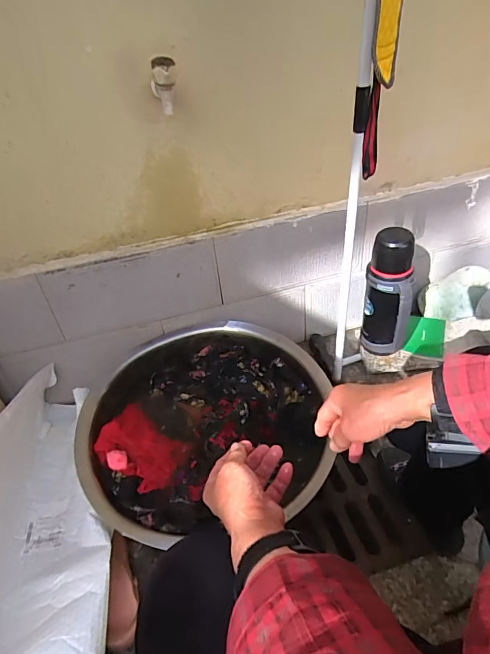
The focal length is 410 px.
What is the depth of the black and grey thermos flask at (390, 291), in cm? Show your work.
Edge pixels: (395, 227), (383, 355)
Real size ≈ 33.1 cm
Apparent size = sqrt((395 - 383)^2 + (355 - 227)^2) = 129 px
Distance from the camera = focal length * real size / apparent size = 410 * 33.1 / 129 = 105.2 cm
